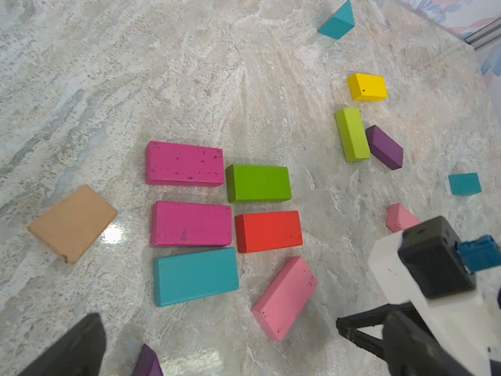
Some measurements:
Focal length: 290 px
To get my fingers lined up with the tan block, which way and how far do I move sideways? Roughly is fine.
10 cm left
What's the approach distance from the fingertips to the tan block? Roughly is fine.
7 cm
